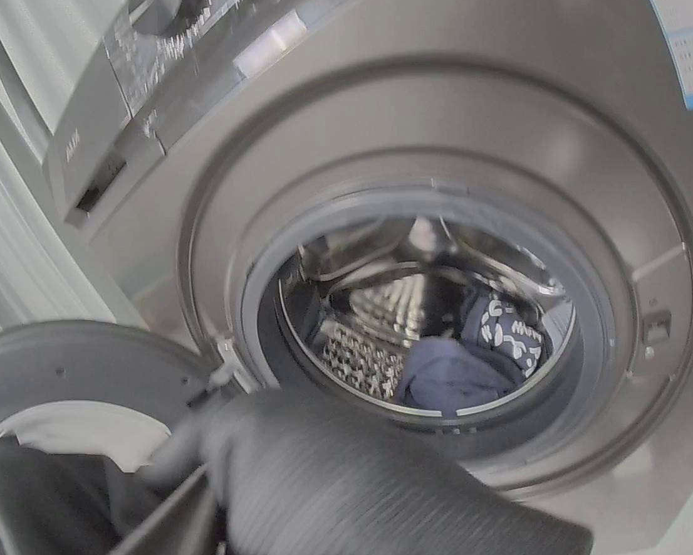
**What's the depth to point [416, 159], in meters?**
about 0.190m

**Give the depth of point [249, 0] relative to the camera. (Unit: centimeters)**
about 14.4cm

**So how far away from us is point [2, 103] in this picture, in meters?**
about 0.738m

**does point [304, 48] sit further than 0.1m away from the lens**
yes

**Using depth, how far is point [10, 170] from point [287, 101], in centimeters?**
about 146.6cm

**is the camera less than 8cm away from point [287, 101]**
no

